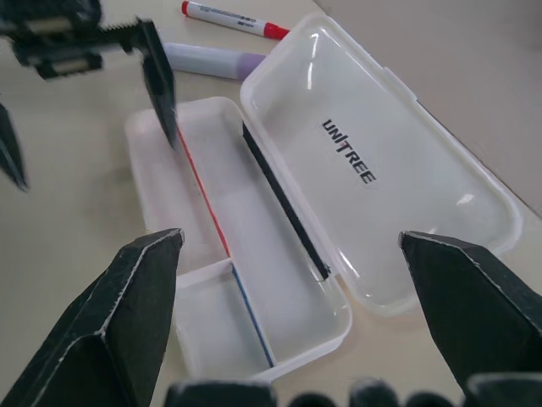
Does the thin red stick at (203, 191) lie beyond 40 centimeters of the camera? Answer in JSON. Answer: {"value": false}
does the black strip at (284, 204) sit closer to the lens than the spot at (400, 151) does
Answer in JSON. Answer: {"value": false}
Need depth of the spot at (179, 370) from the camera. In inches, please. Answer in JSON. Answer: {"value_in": 6.9}
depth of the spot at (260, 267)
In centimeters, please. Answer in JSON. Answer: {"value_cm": 20.7}
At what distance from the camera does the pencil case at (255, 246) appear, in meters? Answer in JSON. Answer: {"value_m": 0.215}
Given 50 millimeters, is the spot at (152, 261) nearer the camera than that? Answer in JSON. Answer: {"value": false}
